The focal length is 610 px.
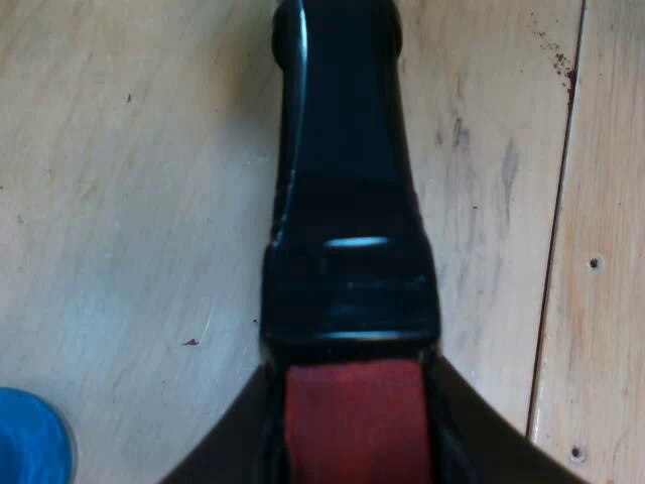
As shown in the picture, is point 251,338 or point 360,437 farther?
point 251,338

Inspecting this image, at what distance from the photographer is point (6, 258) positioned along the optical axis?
0.743 ft

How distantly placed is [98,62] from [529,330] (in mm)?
202

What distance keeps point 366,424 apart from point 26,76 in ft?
0.752

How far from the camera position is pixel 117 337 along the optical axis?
22.0 centimetres

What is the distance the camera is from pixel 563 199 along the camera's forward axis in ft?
0.798

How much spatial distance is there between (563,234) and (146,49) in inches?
7.29

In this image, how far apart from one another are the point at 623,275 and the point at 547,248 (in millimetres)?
30

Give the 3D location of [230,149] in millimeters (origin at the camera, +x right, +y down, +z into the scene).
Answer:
(-40, -43, 244)

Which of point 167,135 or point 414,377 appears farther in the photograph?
point 167,135

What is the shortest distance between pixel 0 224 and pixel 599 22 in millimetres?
260

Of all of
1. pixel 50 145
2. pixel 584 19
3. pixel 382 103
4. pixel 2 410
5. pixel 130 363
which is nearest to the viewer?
pixel 382 103

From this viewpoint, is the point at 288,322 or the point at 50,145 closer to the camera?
the point at 288,322

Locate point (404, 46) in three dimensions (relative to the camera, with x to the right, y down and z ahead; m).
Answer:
(0.032, -0.090, 0.262)

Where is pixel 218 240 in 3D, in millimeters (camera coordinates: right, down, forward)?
(-43, -6, 232)

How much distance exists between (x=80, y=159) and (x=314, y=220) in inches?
6.81

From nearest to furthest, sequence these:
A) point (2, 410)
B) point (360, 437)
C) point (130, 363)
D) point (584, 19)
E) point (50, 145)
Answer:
1. point (360, 437)
2. point (2, 410)
3. point (130, 363)
4. point (50, 145)
5. point (584, 19)

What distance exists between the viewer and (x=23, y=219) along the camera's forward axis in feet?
0.759

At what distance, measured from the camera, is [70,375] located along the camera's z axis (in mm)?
215

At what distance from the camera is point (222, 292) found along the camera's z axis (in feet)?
0.742

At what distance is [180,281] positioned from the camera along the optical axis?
0.744 feet

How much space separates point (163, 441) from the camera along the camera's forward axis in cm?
20.9

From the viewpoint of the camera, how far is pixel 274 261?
0.315 feet
